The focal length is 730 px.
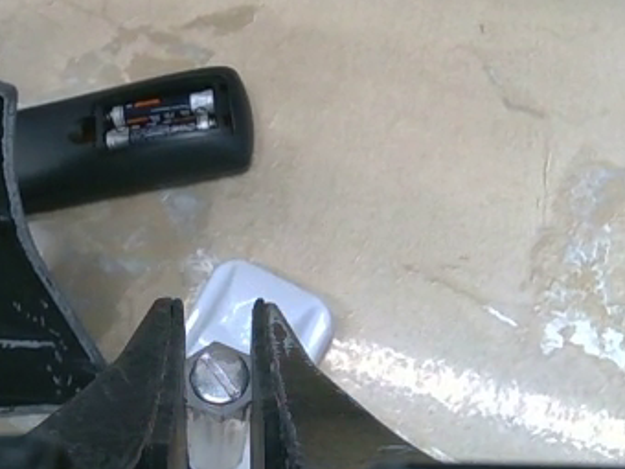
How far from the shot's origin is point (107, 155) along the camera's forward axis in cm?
28.2

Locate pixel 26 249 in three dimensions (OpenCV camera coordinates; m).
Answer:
(-0.085, 0.004, 0.207)

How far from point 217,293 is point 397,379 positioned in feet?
0.237

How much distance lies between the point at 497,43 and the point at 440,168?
61mm

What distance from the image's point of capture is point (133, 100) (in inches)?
11.39

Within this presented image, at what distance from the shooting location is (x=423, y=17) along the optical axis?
0.315 metres

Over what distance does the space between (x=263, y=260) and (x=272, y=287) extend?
0.025 metres

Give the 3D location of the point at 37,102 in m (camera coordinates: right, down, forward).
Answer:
(-0.124, -0.060, 0.315)

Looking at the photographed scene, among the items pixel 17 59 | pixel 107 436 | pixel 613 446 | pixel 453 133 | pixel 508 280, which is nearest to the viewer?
pixel 107 436

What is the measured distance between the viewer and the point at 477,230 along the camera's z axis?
28.3 cm

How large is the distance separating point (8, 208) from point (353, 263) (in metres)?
0.133

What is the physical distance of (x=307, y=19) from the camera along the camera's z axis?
1.046ft

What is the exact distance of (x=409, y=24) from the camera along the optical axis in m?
0.315

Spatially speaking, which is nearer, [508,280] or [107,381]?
[107,381]

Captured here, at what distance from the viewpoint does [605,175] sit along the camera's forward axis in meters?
0.287

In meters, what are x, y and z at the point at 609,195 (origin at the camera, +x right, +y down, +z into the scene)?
(0.110, -0.014, 0.285)

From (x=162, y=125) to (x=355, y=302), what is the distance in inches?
4.03

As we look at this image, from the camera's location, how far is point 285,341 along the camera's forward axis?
0.119 meters

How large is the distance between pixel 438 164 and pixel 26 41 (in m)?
0.196

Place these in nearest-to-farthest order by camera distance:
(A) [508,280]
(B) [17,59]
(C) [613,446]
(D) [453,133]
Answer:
1. (C) [613,446]
2. (A) [508,280]
3. (D) [453,133]
4. (B) [17,59]

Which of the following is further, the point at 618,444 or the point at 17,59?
the point at 17,59

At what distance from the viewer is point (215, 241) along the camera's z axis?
0.945 feet

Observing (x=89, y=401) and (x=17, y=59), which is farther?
(x=17, y=59)
